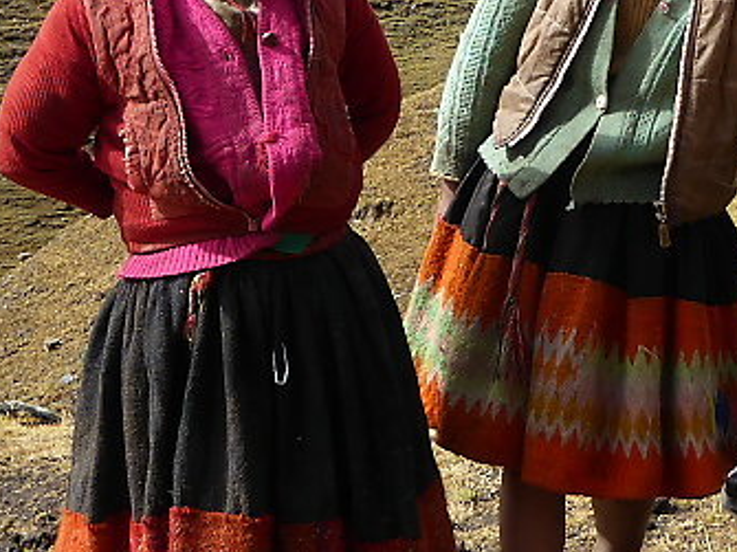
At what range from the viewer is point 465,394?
4146mm

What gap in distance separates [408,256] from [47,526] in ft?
28.3

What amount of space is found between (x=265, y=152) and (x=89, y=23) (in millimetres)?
579

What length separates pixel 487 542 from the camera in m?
6.61

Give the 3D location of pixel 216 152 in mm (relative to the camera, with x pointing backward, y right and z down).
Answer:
(-3788, -385, -318)

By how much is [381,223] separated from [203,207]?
1324cm

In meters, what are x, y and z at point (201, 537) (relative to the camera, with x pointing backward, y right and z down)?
(-3.93, -0.44, 0.69)

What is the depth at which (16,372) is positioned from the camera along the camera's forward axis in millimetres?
17477

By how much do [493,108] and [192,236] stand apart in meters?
0.93

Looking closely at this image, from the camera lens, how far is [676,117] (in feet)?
12.2

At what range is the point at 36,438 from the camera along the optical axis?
1022 centimetres

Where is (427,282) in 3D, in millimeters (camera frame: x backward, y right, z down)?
(-4316, 180, 19)

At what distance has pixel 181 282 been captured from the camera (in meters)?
3.91

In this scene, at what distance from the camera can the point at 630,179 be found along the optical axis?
3.94 m

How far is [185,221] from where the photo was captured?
3871 millimetres

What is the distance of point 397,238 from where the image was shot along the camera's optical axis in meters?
16.6
